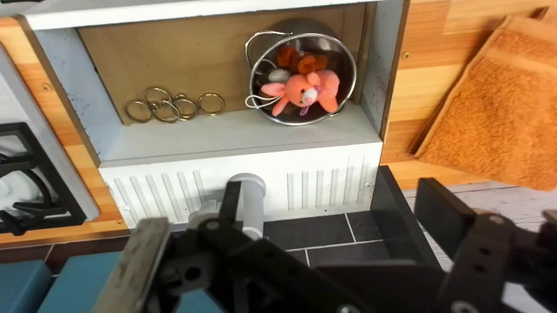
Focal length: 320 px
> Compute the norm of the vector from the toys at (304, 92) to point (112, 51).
22cm
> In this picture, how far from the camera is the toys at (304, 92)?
35cm
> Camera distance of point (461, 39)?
30cm
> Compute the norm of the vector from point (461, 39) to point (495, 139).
12cm
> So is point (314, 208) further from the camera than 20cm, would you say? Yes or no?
Yes
